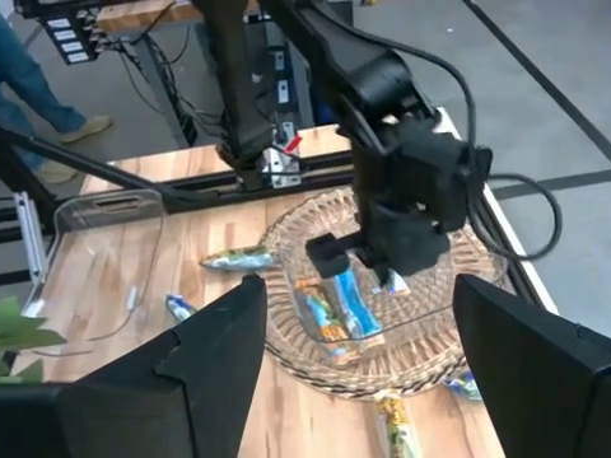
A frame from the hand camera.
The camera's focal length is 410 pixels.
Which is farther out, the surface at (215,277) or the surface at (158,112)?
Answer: the surface at (158,112)
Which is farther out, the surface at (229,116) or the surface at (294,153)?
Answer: the surface at (294,153)
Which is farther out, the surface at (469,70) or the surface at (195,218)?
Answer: the surface at (469,70)
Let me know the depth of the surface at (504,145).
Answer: 80.2 inches
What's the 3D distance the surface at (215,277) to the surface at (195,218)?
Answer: 5.8 inches
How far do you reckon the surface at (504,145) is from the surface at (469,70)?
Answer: 30.1 inches
